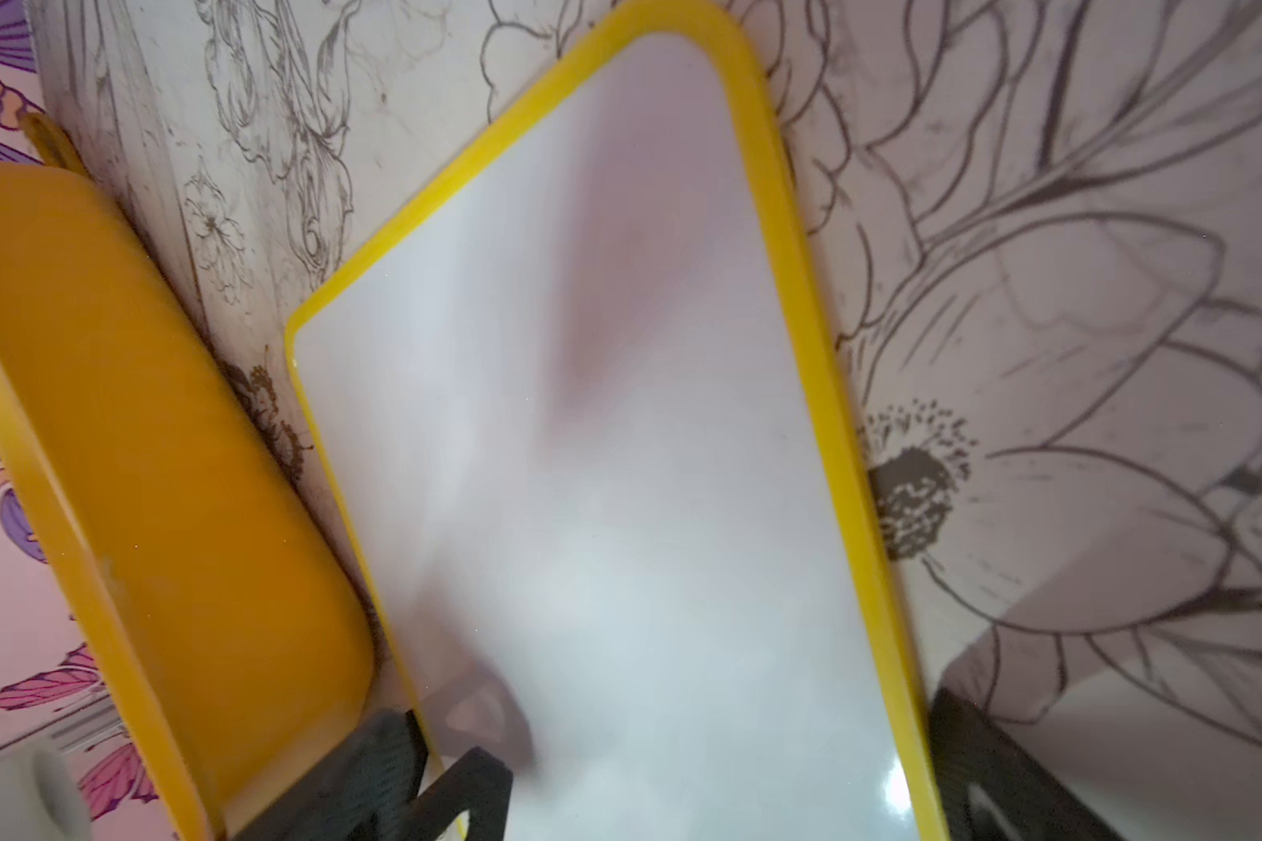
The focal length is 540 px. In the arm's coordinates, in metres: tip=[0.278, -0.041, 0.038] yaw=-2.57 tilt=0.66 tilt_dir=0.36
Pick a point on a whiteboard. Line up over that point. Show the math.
Whiteboard: pixel (548, 369)
Going straight down, the gripper lands at: (751, 645)
Offset right in the picture ≈ -0.057 m
Offset up in the picture ≈ 0.050 m
Picture right, in the arm's axes = (cos(yaw), sin(yaw)) = (cos(-2.57), sin(-2.57)) = (-0.841, -0.541)
Picture up, in the arm's axes = (-sin(yaw), cos(yaw)) = (0.541, -0.841)
Move = offset right · picture right + offset up · picture up = -0.057 · (-0.841, -0.541) + 0.050 · (0.541, -0.841) = (0.075, -0.011) m
Goal = tip + move = (0.278, -0.041) + (0.075, -0.011) = (0.353, -0.052) m
Length of the move = √(0.075² + (-0.011)²) = 0.076 m
Lined up before the move (within 0.02 m)? 0.076 ≥ 0.02, so no
